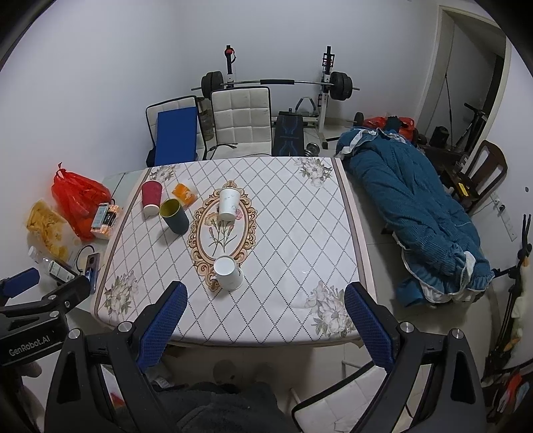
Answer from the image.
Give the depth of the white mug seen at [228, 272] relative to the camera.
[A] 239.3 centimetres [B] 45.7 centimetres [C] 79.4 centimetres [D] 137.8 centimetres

B

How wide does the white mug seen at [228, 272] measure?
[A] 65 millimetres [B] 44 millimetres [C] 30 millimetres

A

